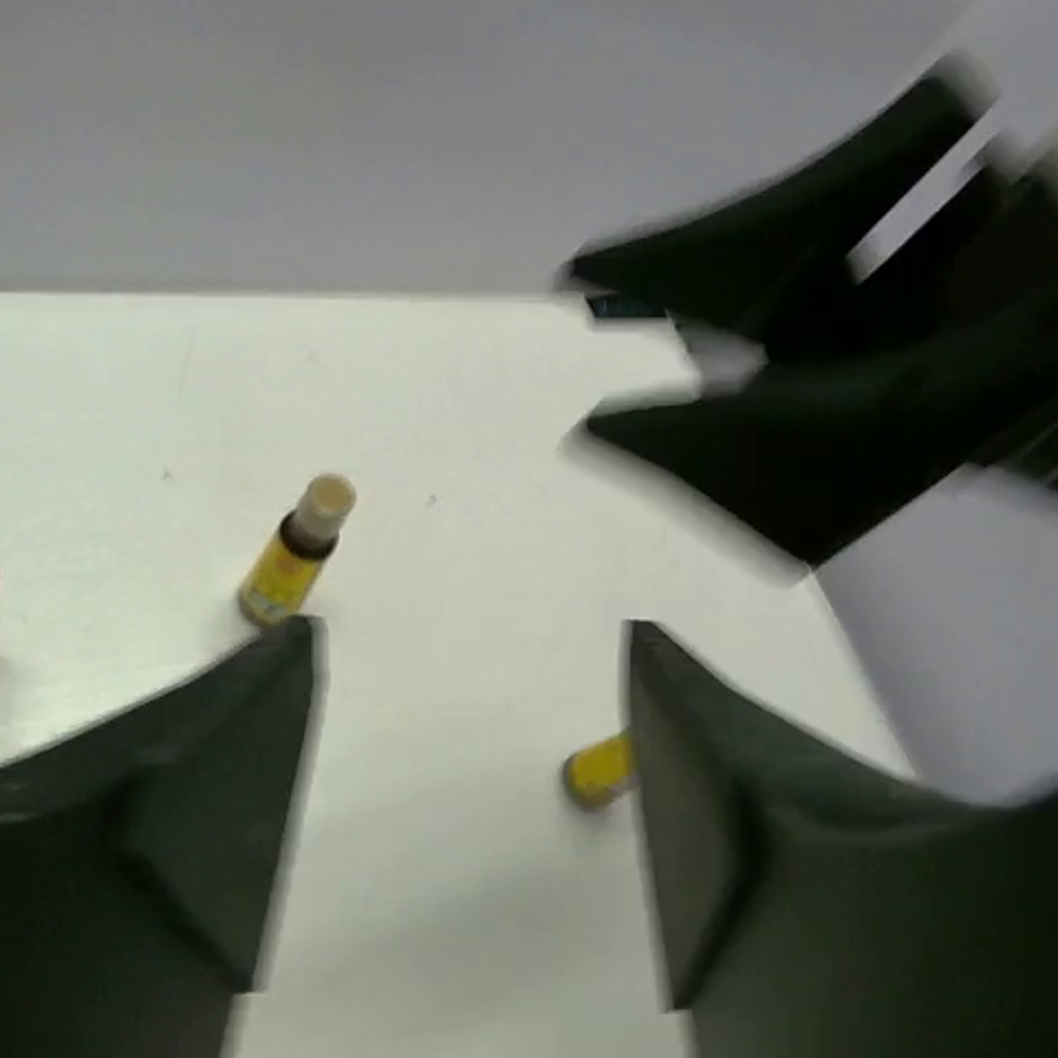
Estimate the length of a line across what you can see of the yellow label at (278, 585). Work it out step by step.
Real size ≈ 3.8 cm
Endpoints: (252, 569), (303, 600)
Size in pixels = √((303 − 252)² + (600 − 569)²) = 60 px
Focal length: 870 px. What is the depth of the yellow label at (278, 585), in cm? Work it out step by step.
Depth = focal length × real size ÷ size in pixels = 870 × 3.8 ÷ 60 = 55.1 cm
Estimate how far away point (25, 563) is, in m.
0.546
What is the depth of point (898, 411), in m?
0.212
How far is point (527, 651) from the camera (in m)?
0.690
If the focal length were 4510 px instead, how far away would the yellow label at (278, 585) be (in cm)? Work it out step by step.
Depth = focal length × real size ÷ size in pixels = 4510 × 3.8 ÷ 60 = 285.6 cm
